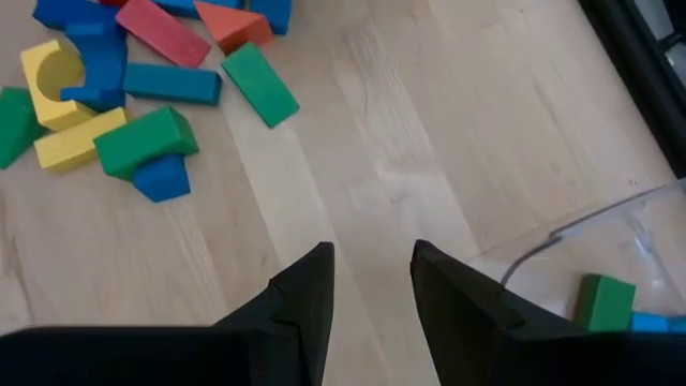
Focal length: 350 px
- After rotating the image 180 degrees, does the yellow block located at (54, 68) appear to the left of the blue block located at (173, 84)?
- no
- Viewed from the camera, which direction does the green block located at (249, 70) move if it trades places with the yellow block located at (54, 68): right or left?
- left
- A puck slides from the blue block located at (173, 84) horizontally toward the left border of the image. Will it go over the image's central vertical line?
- no
